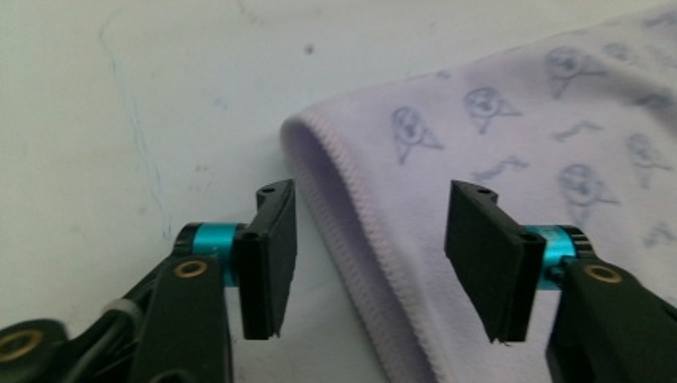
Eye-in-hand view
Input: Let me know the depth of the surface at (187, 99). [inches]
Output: ~6.1 in.
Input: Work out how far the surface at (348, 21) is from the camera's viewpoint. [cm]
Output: ~20.2 cm.
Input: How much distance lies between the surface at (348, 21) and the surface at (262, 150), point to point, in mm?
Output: ~105 mm.
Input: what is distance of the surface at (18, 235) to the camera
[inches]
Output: ~4.5 in.
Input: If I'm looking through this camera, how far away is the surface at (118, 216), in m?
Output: ~0.124 m.
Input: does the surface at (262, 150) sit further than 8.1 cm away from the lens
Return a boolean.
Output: True
